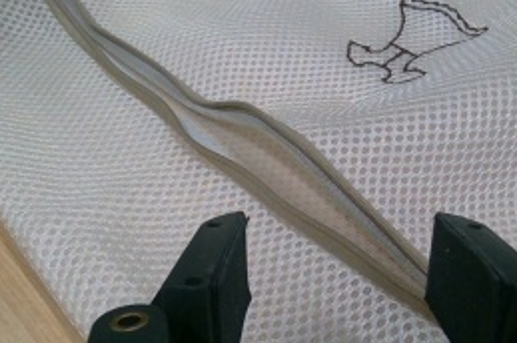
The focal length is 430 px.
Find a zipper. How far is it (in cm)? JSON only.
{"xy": [338, 232], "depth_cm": 15.0}
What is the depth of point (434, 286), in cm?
10.2
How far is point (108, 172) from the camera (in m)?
0.169
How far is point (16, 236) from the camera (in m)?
0.152
